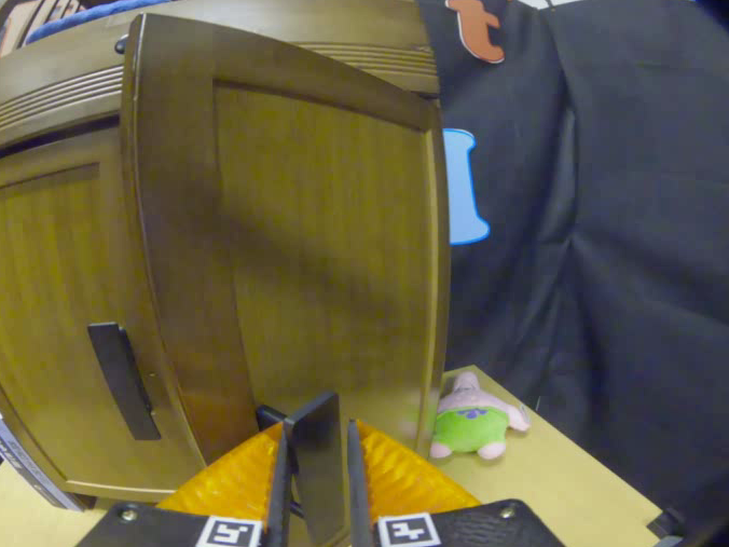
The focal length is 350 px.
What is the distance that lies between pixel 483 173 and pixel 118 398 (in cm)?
85.4

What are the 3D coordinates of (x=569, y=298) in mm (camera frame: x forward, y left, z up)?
(933, -642, -80)

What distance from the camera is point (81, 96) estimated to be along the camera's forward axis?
0.550ft

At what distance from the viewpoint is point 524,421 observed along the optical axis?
1.784ft

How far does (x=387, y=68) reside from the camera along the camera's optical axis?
9.83 inches

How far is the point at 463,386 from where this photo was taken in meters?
0.687

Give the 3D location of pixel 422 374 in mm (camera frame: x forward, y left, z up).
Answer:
(368, -67, -127)

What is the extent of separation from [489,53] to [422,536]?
41.69 inches

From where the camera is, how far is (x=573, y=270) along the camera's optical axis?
907 mm

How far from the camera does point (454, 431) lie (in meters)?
0.525

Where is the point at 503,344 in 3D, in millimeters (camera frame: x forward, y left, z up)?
(938, -412, -230)

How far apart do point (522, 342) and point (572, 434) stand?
449 millimetres

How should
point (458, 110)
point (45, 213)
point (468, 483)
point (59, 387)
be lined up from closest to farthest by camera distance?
point (45, 213), point (59, 387), point (468, 483), point (458, 110)

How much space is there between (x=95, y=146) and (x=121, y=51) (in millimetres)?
97

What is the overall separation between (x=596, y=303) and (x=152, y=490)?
1.099 meters

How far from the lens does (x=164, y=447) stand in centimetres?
27.8

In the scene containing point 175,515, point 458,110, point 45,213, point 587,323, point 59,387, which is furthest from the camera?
point 587,323

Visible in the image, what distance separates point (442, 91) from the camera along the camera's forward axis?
0.717 meters

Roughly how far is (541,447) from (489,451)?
0.383ft

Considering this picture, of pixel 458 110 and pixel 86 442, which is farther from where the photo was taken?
pixel 458 110

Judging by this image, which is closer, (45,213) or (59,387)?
(45,213)

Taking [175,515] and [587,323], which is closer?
[175,515]

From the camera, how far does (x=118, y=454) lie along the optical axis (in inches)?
10.45
